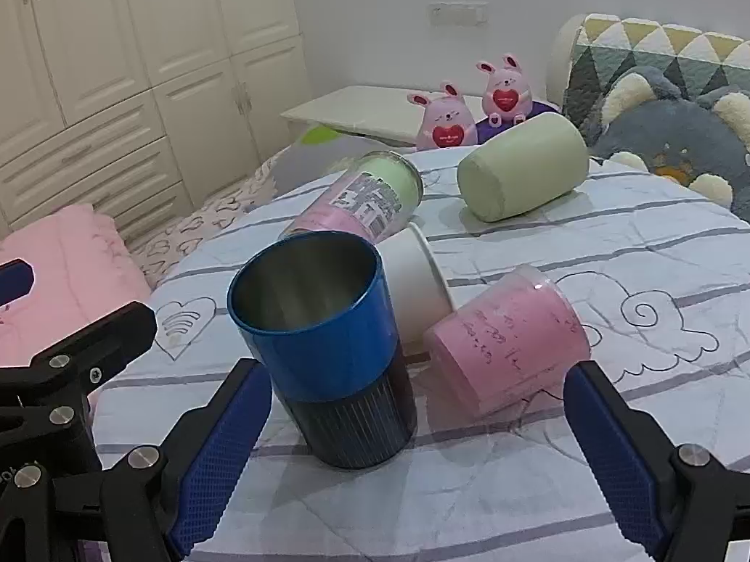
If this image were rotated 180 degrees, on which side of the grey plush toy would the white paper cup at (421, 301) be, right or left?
Right.
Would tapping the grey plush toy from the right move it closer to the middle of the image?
Yes.
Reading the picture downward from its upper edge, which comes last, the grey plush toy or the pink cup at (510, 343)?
The pink cup.
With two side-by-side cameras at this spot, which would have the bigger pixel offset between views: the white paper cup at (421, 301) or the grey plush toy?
The white paper cup.
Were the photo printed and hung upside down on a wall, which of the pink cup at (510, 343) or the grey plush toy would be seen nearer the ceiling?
The pink cup.
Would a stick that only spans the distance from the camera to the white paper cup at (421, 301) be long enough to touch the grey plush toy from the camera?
No.
